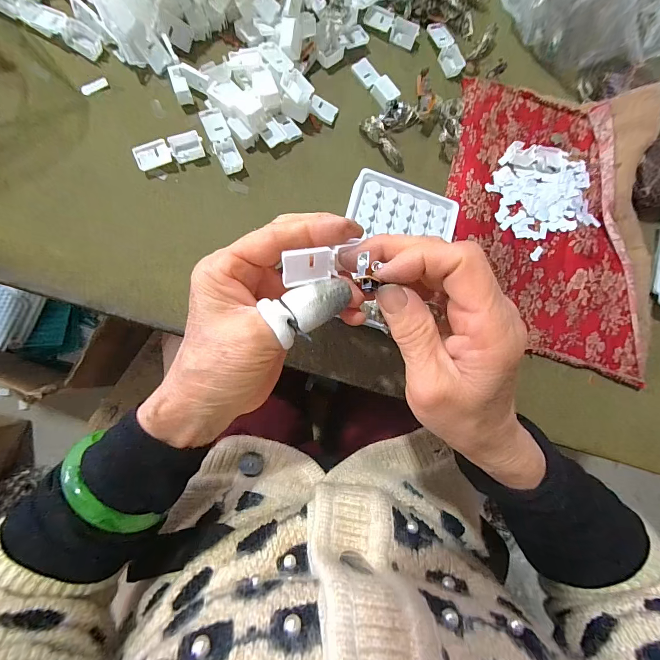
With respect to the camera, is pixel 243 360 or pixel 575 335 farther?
pixel 575 335

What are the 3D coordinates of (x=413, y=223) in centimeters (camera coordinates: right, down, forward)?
(7.4, -9.5, 29.9)

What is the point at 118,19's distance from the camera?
0.273 meters

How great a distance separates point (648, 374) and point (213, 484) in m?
0.455

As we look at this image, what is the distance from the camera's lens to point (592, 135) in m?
0.355

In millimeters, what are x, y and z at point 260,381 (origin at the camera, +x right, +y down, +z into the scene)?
(-38, 28, 185)

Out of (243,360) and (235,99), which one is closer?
(243,360)

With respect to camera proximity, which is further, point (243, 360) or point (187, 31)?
point (187, 31)

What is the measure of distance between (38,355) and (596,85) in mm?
1075

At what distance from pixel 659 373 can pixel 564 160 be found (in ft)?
0.810

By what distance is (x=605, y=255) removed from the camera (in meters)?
0.341

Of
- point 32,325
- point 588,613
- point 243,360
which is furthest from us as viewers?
point 32,325

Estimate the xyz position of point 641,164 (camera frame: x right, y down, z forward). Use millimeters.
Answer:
(316, -168, 342)

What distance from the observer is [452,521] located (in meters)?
0.307

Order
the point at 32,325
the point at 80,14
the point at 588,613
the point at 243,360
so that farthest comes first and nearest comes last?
the point at 32,325
the point at 80,14
the point at 588,613
the point at 243,360

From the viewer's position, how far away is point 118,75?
296mm

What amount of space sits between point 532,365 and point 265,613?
11.83 inches

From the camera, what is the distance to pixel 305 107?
0.300 meters

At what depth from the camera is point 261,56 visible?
0.955 feet

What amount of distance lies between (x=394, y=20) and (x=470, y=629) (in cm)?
48.9

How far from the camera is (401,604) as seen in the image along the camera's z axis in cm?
15.8

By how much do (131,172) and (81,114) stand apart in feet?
0.212

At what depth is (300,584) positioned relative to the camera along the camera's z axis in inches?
6.99
